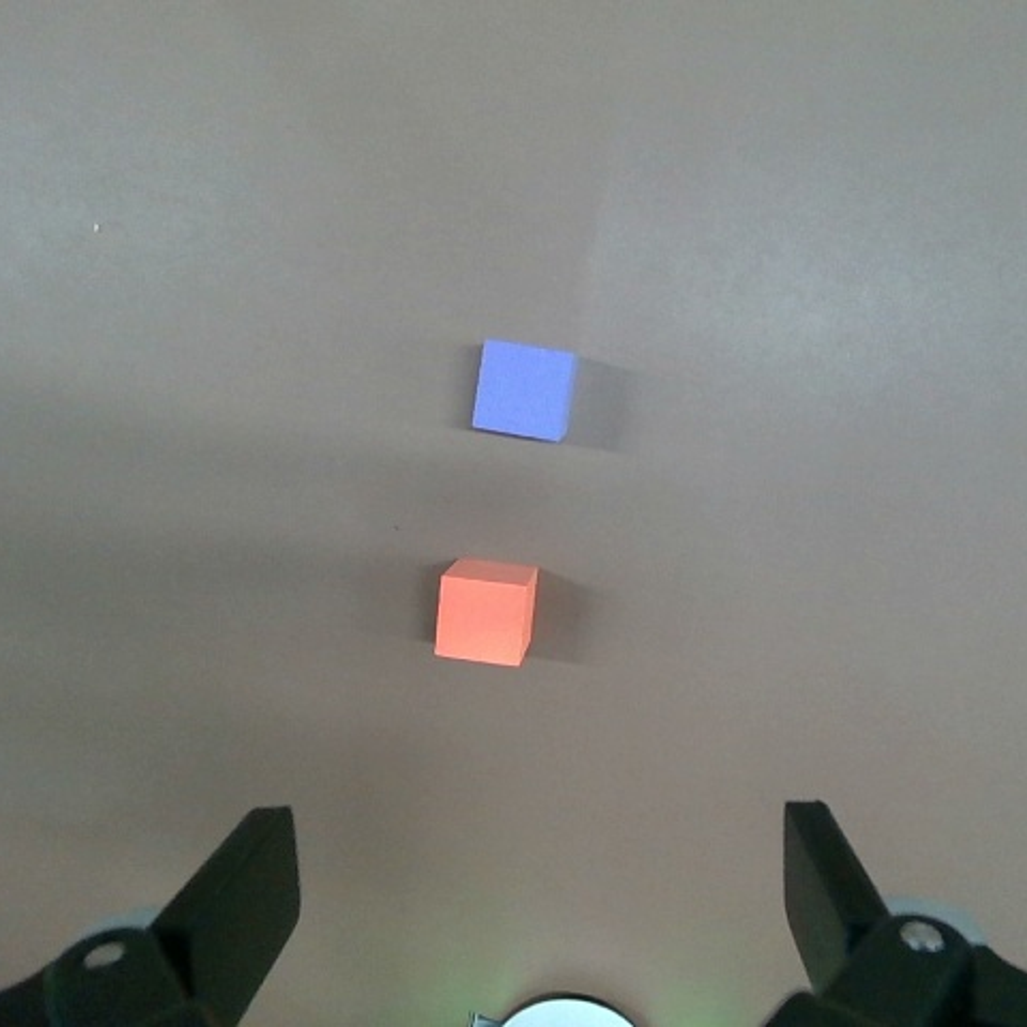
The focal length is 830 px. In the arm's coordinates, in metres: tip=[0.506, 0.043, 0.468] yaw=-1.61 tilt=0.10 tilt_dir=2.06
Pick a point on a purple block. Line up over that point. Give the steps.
Purple block: pixel (523, 390)
Spot straight below the gripper: (627, 493)
Error right in the image ≈ -0.069 m
Error up in the image ≈ 0.078 m
Image right, in the arm's axes = (cos(yaw), sin(yaw)) = (cos(-1.61), sin(-1.61)) = (-0.039, -0.999)
Image up, in the arm's axes = (-sin(yaw), cos(yaw)) = (0.999, -0.039)
Move = error right × image right + error up × image up = -0.069 × (-0.039, -0.999) + 0.078 × (0.999, -0.039) = (0.081, 0.066) m
Goal = tip + move = (0.506, 0.043) + (0.081, 0.066) = (0.587, 0.109) m
Length of the move = √(0.081² + 0.066²) = 0.104 m
Lined up before the move (within 0.02 m)? 0.104 ≥ 0.02, so no
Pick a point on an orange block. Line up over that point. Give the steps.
Orange block: pixel (486, 612)
Spot straight below the gripper: (627, 493)
Error right in the image ≈ -0.099 m
Error up in the image ≈ -0.079 m
Image right, in the arm's axes = (cos(yaw), sin(yaw)) = (cos(-1.61), sin(-1.61)) = (-0.039, -0.999)
Image up, in the arm's axes = (-sin(yaw), cos(yaw)) = (0.999, -0.039)
Move = error right × image right + error up × image up = -0.099 × (-0.039, -0.999) + (-0.079) × (0.999, -0.039) = (-0.075, 0.102) m
Goal = tip + move = (0.506, 0.043) + (-0.075, 0.102) = (0.431, 0.145) m
Length of the move = √((-0.075)² + 0.102²) = 0.127 m
Lined up before the move (within 0.02 m)? 0.127 ≥ 0.02, so no
